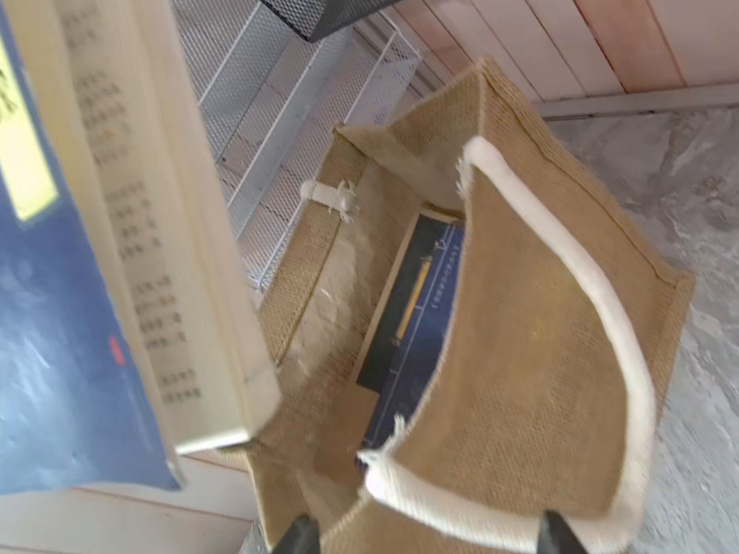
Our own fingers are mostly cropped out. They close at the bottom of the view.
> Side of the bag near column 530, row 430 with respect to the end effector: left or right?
right
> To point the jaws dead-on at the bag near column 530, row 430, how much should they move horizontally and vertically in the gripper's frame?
right 0.053 m, down 0.104 m
